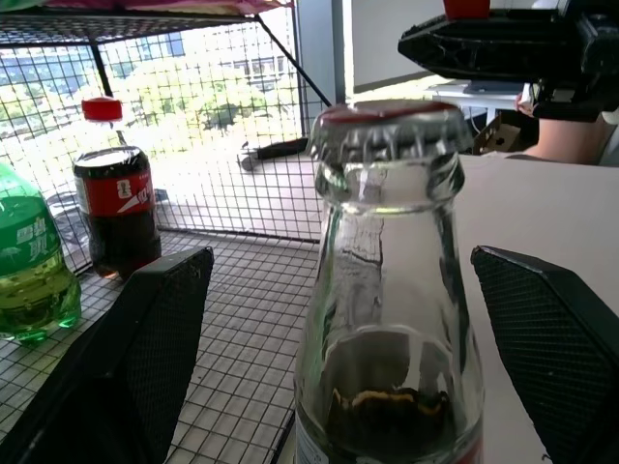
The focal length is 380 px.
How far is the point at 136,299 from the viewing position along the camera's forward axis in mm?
66

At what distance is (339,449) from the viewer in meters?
0.089

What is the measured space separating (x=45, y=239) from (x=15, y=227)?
0.071 ft

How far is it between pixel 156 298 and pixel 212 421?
184 mm

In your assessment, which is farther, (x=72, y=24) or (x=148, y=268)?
(x=72, y=24)

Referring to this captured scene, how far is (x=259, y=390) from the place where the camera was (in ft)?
0.778

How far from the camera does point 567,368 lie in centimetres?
6.5

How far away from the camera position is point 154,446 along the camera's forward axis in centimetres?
6.5

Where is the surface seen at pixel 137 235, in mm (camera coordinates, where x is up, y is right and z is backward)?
(-2, -152, -339)

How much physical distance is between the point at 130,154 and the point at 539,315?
1.077 ft

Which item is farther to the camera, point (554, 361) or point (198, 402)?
point (198, 402)

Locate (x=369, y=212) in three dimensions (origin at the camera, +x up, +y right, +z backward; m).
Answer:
(0.005, 0.013, -0.085)

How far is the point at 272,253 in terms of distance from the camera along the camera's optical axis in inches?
14.94

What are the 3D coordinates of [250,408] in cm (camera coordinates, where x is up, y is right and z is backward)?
(-10.4, -3.5, -22.6)

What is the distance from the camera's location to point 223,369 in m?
0.254

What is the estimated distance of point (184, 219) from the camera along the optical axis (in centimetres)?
46.5

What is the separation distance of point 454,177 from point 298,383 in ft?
0.211

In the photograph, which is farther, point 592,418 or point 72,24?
point 72,24

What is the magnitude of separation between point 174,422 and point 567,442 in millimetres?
71

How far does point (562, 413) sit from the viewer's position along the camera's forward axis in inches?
2.61

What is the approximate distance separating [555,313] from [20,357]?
33.2 centimetres

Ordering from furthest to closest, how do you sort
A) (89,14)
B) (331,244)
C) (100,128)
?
(100,128)
(89,14)
(331,244)

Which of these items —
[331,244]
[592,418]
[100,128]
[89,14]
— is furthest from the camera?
[100,128]
